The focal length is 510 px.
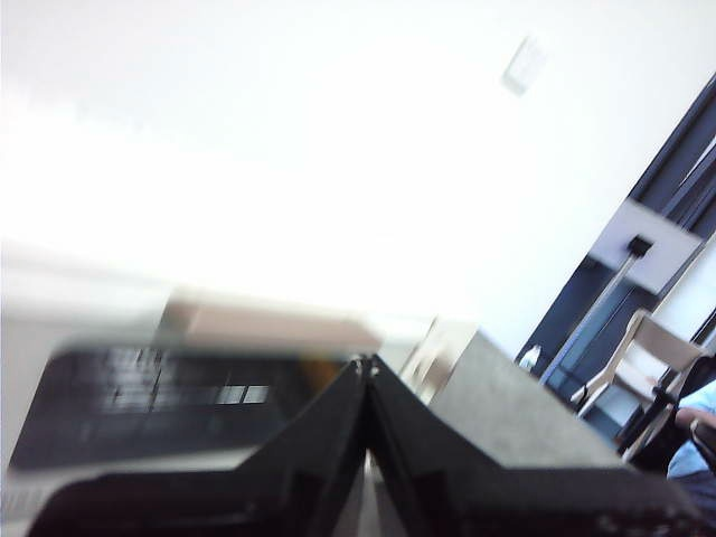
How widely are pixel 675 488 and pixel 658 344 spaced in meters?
2.928

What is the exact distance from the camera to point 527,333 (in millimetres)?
1666

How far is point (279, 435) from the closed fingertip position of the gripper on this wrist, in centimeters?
3.8

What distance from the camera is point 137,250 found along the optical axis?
0.236 m

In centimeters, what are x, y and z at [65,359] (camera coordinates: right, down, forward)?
(-14.1, 4.2, 23.8)

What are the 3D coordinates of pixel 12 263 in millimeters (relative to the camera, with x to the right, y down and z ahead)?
(-140, -2, 201)

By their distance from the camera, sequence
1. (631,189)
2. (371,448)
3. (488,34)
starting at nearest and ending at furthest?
1. (371,448)
2. (488,34)
3. (631,189)

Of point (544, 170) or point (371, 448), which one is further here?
point (544, 170)

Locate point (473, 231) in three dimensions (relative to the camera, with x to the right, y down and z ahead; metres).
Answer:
(0.252, -0.090, 1.199)

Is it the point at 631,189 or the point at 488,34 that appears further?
the point at 631,189

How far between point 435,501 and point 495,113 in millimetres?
1044

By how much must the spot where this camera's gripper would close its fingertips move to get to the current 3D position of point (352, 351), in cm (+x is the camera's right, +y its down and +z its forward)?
(-1.0, 2.2, 19.2)

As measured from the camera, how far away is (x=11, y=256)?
19.9 centimetres

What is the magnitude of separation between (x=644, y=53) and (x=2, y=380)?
1331 millimetres

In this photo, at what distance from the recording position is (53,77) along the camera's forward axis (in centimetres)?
60.1

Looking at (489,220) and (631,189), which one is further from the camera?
(631,189)

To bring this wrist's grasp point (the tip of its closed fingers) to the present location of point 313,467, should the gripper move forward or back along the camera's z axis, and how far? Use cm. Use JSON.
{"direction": "back", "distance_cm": 4.6}

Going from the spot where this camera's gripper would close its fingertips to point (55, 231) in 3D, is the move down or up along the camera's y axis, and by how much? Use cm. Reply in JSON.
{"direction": "up", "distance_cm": 4.6}

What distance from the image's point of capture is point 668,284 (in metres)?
1.600

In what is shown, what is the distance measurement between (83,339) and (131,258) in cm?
4.6

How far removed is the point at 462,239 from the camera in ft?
3.920

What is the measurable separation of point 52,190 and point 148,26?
479mm

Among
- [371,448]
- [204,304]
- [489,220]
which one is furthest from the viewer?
[489,220]

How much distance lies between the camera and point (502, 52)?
36.82 inches

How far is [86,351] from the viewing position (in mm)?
242

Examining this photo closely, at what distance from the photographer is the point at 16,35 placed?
0.558 m

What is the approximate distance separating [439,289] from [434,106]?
58.6 cm
